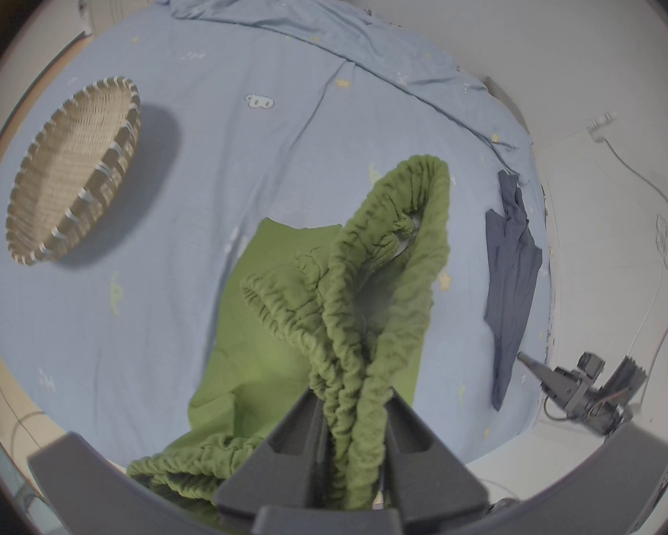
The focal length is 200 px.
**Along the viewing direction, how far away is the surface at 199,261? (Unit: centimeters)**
About 22.1 centimeters

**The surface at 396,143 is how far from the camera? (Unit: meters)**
About 0.351 meters

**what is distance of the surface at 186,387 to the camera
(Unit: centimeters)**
About 19.1 centimeters

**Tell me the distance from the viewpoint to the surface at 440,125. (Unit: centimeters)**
About 41.8 centimeters

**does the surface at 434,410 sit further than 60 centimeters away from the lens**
No

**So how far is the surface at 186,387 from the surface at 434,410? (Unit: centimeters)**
About 40.5 centimeters

